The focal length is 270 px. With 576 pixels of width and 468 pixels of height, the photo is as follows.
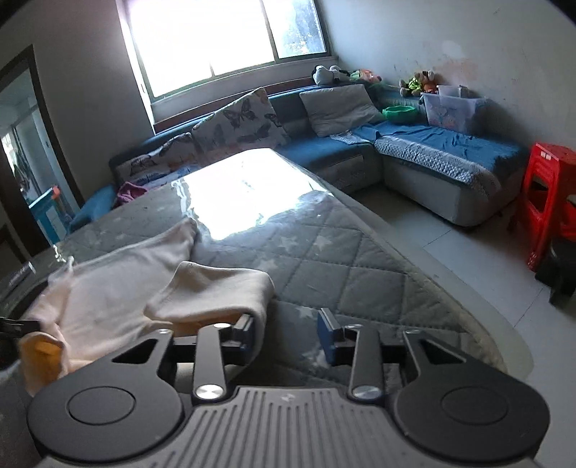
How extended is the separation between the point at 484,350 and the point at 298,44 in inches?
129.03

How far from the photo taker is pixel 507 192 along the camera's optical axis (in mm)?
1105

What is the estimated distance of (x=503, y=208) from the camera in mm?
1210

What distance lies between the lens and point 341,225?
0.969 ft

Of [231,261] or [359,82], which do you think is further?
[359,82]

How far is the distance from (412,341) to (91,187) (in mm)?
2351

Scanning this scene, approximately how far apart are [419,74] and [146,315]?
7.449 ft

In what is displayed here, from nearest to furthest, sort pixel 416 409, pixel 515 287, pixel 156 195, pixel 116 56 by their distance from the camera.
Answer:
pixel 416 409 < pixel 156 195 < pixel 515 287 < pixel 116 56

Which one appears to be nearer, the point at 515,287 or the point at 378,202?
the point at 515,287

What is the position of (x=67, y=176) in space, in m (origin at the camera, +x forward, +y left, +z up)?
(1.554, 1.810, 0.599)

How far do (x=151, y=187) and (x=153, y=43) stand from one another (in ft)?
5.903

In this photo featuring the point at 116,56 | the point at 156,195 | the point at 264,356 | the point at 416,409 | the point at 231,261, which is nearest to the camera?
the point at 416,409

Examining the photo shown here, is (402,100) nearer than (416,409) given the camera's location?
No

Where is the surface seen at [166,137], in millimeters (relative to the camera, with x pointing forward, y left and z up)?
(1698, 905, 830)

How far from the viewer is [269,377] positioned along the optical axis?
0.171 m

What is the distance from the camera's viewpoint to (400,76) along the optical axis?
185.5 cm

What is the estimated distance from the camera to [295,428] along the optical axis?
47 mm

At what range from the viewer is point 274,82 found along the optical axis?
2.406 m

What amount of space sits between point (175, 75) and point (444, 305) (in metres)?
2.959

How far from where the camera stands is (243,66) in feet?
7.640

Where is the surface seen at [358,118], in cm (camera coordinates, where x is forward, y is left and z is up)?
(183.1, -53.6, 101.3)

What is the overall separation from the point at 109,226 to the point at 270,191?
0.383 metres

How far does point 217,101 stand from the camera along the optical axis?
205.2 cm
